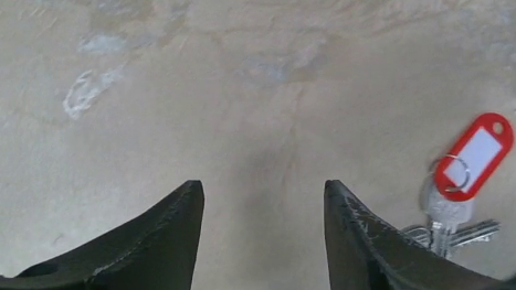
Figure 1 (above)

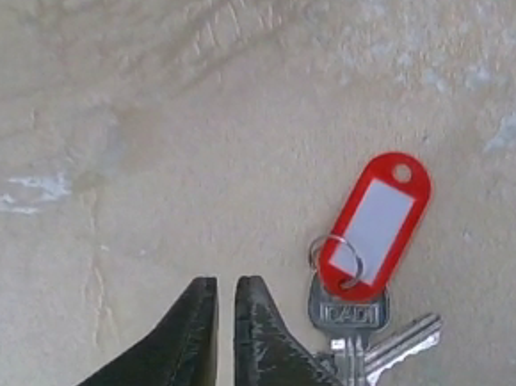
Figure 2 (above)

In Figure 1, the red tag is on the right.
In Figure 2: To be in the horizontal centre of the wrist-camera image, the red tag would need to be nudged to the left.
